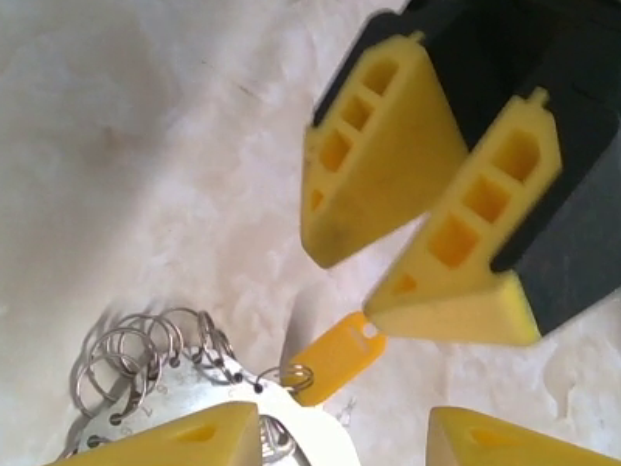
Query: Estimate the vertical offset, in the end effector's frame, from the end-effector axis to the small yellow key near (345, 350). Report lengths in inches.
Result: Down by 3.5 inches
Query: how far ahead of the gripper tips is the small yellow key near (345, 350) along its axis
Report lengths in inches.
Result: 5.1 inches
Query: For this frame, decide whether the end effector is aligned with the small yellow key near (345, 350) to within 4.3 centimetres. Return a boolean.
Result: False
